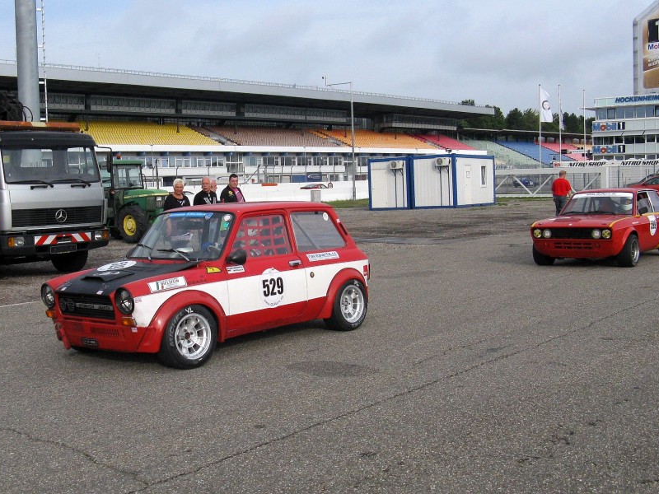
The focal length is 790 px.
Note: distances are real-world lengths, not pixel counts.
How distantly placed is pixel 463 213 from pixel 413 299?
84.8ft

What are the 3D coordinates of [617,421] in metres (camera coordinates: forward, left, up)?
(5.29, -1.93, -1.17)

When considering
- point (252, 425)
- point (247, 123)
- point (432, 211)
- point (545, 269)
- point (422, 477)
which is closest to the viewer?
point (422, 477)

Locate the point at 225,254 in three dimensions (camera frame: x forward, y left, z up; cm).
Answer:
(755, 100, -8)

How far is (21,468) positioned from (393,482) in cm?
223

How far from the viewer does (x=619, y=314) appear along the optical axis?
9.26m

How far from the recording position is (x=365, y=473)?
4477 mm

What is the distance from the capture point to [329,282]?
27.9ft

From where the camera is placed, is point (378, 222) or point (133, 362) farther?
point (378, 222)

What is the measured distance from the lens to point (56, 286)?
7497 millimetres

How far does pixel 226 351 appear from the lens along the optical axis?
7.85 m

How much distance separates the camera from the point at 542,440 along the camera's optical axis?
16.3 ft

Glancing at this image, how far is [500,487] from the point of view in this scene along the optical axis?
4241mm

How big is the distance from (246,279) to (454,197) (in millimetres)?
35310

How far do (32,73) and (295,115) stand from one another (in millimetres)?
55922

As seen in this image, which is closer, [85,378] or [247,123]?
[85,378]

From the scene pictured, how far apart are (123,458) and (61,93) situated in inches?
2476

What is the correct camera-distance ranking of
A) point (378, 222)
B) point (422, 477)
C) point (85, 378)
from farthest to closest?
1. point (378, 222)
2. point (85, 378)
3. point (422, 477)

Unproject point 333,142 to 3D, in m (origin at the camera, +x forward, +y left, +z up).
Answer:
(78.63, -0.37, 10.40)

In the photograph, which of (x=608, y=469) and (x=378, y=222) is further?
(x=378, y=222)

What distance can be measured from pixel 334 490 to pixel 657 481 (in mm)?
1765

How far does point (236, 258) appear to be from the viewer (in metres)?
7.47

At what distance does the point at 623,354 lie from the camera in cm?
721
